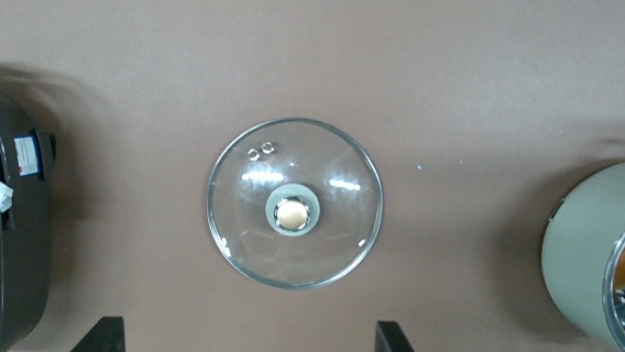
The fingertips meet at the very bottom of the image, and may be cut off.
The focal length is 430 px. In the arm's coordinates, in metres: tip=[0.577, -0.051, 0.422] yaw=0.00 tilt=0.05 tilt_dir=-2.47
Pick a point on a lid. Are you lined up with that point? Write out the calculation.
Lid: at (294, 189)
Spot straight below the gripper: (281, 195)
Offset right in the picture ≈ 0.016 m
Offset up in the picture ≈ 0.008 m
Picture right, in the arm's axes = (cos(yaw), sin(yaw)) = (cos(0.00), sin(0.00)) = (1.000, 0.000)
Picture up, in the arm's axes = (-sin(yaw), cos(yaw)) = (0.000, 1.000)
Move = offset right × picture right + offset up × picture up = 0.016 × (1.000, 0.000) + 0.008 × (0.000, 1.000) = (0.016, 0.008) m
Target = tip + move = (0.577, -0.051) + (0.016, 0.008) = (0.593, -0.043) m
Distance to move = √(0.016² + 0.008²) = 0.018 m
Lined up (within 0.02 m)? 0.018 < 0.02, so yes
